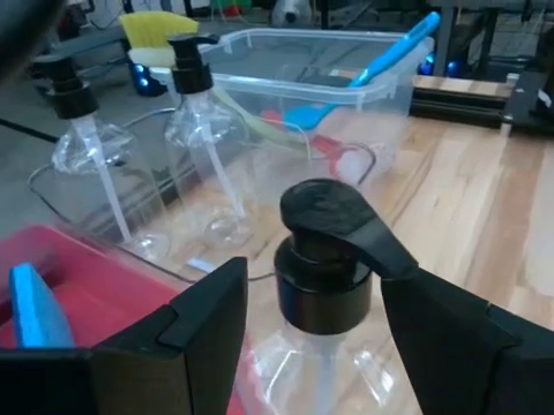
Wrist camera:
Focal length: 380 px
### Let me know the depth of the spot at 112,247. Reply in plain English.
From the lens, the spot at 112,247 is about 29.0 cm away.

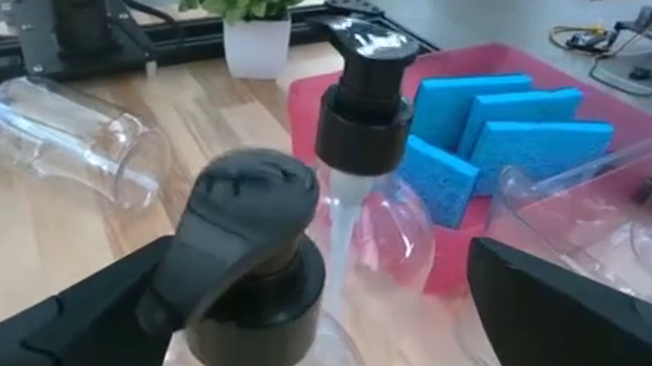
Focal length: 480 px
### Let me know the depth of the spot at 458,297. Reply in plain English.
From the lens, the spot at 458,297 is about 31.7 cm away.

